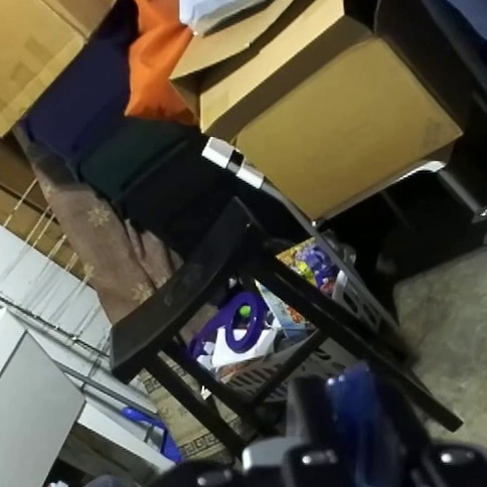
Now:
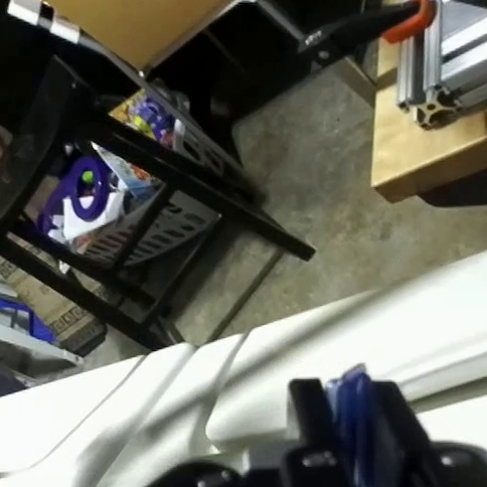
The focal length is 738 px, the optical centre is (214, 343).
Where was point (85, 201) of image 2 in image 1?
[238, 333]
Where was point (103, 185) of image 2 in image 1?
[258, 321]
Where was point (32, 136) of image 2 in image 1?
[200, 265]
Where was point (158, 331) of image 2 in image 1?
hidden
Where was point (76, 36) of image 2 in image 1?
[259, 182]
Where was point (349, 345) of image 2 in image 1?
out of view
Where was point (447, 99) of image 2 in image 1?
out of view
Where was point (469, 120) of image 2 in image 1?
out of view
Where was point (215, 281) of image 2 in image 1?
hidden
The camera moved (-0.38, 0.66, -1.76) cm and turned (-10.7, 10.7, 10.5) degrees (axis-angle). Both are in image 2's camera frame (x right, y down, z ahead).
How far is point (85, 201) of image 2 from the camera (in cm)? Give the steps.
Match in image 1: (238, 333)
Lens distortion: small
Without the rotation = (238, 333) rotated by (10.7, -10.7, -10.5) degrees = (83, 201)
Parallax in x = 83 - 85 = -2 px, too small to triangulate
Depth by eye ≈ 254.6 cm
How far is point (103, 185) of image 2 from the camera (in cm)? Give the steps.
Match in image 1: (258, 321)
Lens distortion: small
Without the rotation = (258, 321) rotated by (10.7, -10.7, -10.5) degrees = (101, 185)
Parallax in x = 101 - 103 = -2 px, too small to triangulate
Depth by eye ≈ 246.1 cm
